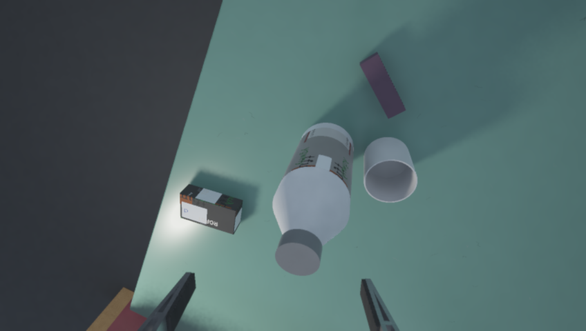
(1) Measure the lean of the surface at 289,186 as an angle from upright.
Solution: 29 deg
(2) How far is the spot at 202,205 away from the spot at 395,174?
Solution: 0.252 m
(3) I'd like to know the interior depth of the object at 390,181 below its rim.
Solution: 0.046 m
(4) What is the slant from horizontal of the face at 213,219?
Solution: 0 deg
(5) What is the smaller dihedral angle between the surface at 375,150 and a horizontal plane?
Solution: 90 deg
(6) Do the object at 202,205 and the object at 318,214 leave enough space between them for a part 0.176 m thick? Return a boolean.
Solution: False
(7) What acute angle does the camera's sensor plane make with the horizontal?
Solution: 32 deg
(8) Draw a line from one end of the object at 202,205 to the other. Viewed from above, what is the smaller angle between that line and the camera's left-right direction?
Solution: 11 deg
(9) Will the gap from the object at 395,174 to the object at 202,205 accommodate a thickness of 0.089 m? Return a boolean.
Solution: True
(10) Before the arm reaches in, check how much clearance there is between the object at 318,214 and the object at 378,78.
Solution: 0.045 m
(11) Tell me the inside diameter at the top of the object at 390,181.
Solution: 0.047 m
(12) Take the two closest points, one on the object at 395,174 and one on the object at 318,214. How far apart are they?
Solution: 0.012 m
